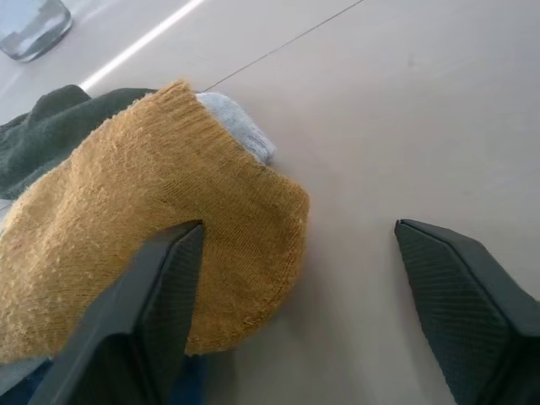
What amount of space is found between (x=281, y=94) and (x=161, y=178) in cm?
9.0

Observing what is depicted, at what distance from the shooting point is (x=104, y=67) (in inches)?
11.35

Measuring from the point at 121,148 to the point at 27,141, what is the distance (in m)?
0.143

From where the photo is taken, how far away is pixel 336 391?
8.9cm

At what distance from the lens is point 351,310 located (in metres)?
0.098

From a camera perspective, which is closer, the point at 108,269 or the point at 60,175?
the point at 108,269

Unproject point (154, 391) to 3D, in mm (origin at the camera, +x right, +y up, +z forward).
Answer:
(-22, -36, 63)

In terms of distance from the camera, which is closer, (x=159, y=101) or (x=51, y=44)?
(x=159, y=101)

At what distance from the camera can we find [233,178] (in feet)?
0.340

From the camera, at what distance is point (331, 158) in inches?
5.17

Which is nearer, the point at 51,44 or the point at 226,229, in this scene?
the point at 226,229

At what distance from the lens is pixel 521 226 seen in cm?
9.1

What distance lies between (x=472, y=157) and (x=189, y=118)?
0.095m

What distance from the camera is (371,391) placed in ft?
0.282

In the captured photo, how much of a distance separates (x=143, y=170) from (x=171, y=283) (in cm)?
4.6

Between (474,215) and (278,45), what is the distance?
146 millimetres

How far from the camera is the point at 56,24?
1.262 feet

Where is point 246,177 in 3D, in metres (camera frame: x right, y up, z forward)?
(-0.007, 0.008, 0.104)

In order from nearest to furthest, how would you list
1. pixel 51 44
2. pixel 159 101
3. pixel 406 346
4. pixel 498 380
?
pixel 498 380 < pixel 406 346 < pixel 159 101 < pixel 51 44

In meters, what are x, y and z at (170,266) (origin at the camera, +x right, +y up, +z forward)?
(-0.022, -0.013, 0.072)

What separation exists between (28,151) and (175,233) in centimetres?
16.7

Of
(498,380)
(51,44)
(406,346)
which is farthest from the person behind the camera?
(51,44)

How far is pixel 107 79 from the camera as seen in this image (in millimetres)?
270
